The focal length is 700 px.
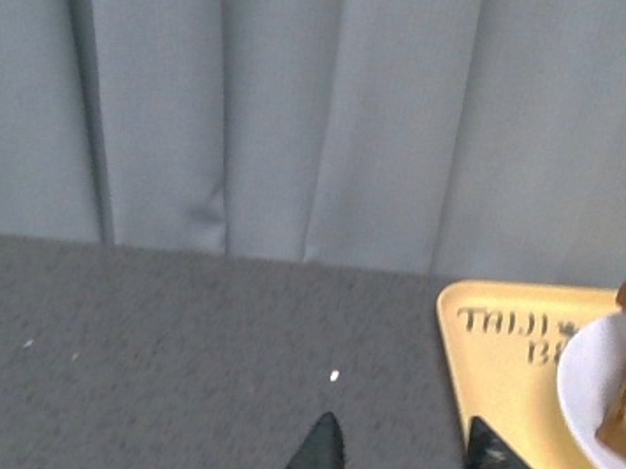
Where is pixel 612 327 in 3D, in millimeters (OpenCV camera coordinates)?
(186, 58, 426)

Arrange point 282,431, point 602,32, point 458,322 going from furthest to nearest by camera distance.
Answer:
point 458,322 → point 602,32 → point 282,431

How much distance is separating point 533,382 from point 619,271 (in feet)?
0.460

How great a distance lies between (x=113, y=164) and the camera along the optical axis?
0.506 m

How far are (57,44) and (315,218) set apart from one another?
207 millimetres

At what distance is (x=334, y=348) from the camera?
45.9cm

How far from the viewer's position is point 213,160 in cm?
50.9

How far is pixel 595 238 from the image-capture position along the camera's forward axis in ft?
1.671

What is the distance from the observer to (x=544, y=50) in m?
0.447

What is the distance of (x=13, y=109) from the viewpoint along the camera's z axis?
496mm

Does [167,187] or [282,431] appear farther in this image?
[167,187]

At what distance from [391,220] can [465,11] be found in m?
0.152

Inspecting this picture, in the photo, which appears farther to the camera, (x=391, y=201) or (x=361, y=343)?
(x=391, y=201)

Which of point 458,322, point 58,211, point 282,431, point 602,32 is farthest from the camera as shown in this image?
point 58,211

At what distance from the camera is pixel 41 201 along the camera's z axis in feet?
1.748

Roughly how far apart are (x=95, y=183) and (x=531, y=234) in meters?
0.324

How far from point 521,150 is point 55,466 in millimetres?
350

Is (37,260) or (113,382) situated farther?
(37,260)

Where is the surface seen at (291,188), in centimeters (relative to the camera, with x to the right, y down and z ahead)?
(-1.6, -3.2, 51.8)

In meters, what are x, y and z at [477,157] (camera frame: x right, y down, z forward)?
(0.113, -0.052, 0.488)

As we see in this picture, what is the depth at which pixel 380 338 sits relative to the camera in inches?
18.63

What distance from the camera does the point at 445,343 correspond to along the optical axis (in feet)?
1.483

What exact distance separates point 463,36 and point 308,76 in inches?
4.01
